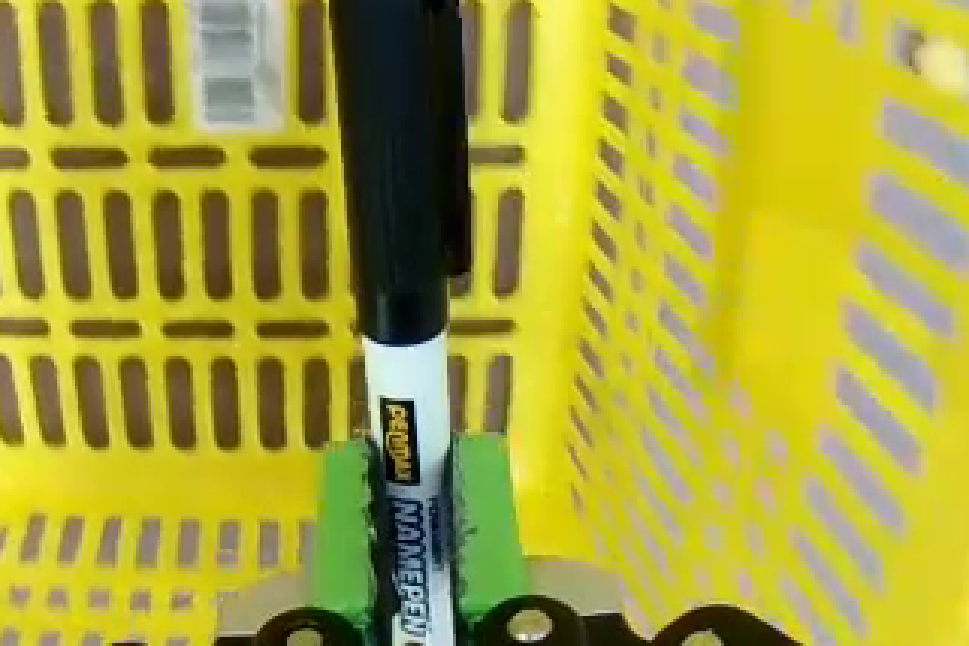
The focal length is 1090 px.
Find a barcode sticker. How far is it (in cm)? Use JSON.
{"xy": [236, 19], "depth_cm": 28.0}
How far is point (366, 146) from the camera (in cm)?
12.5
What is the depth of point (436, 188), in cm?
12.7
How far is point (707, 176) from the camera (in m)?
0.222
